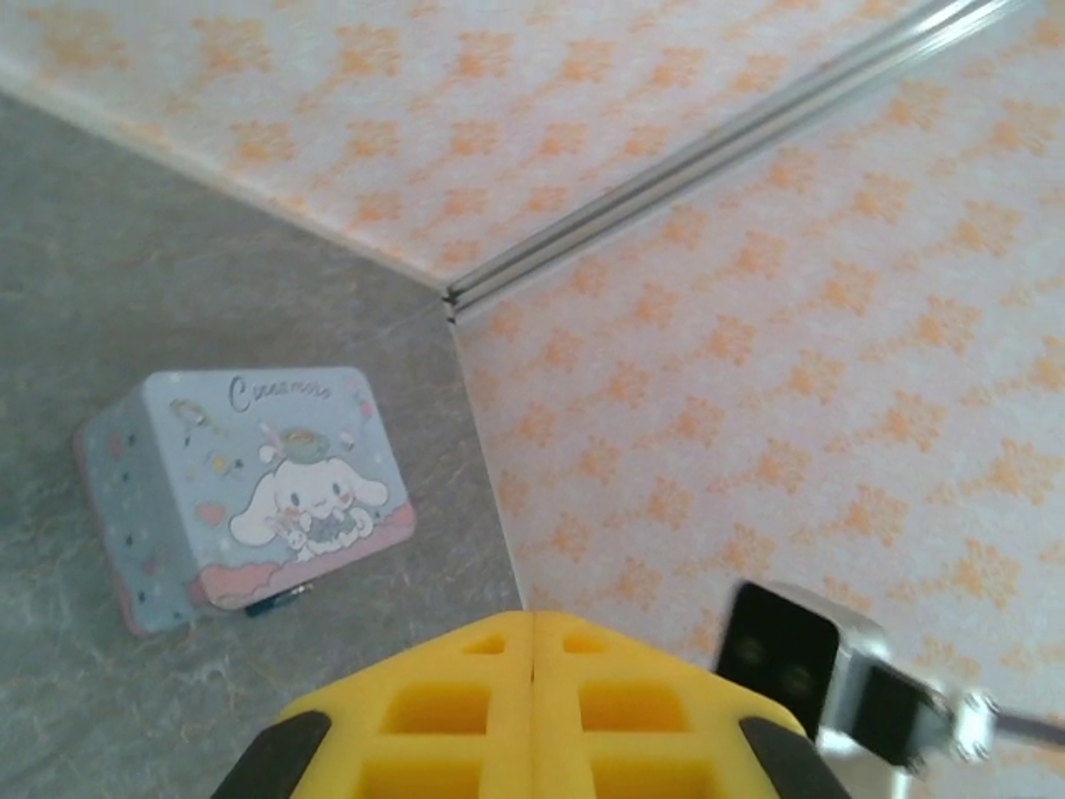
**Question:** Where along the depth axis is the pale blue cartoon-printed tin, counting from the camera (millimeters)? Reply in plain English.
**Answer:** 360 millimetres.

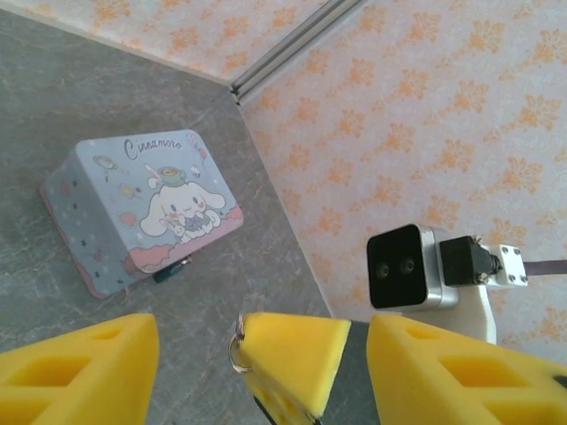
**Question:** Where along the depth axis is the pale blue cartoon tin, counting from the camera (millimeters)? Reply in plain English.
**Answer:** 351 millimetres.

